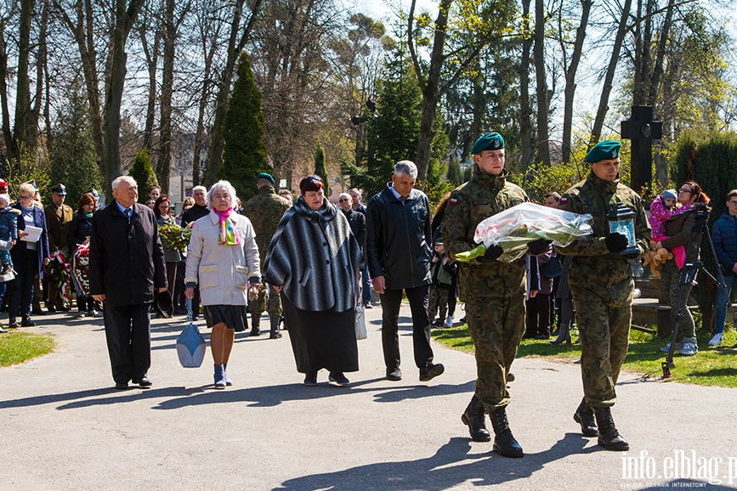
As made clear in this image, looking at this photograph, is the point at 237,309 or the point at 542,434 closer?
the point at 542,434

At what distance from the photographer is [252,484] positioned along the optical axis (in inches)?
205

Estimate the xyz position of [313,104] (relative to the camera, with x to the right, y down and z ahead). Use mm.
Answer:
(-2001, -5126, 32194)

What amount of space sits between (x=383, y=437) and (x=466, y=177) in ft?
202

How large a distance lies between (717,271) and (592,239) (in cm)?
678

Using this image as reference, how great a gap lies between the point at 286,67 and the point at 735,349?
23920 mm

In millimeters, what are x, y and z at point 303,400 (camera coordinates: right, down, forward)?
(-576, 1365, 7821)

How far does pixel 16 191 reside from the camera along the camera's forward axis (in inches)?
1076

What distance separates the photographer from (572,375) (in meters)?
9.11

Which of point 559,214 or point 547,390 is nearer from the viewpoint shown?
point 559,214

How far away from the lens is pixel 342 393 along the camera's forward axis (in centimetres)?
814

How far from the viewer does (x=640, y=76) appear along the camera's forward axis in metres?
30.6

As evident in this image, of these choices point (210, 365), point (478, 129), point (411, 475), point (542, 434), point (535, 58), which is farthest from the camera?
point (478, 129)

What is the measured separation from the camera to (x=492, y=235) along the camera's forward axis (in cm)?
572

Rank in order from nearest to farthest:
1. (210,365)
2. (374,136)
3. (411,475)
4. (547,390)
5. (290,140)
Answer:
(411,475) < (547,390) < (210,365) < (290,140) < (374,136)

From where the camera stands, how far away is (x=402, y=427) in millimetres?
6664

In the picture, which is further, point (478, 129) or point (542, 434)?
point (478, 129)

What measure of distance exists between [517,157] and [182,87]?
1055 inches

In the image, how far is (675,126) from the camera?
3437cm

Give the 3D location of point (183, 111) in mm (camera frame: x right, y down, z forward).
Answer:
(-6158, -4449, 29560)

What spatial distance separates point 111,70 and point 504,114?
30506 millimetres

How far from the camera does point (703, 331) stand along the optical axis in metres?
12.2

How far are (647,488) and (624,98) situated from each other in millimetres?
36926
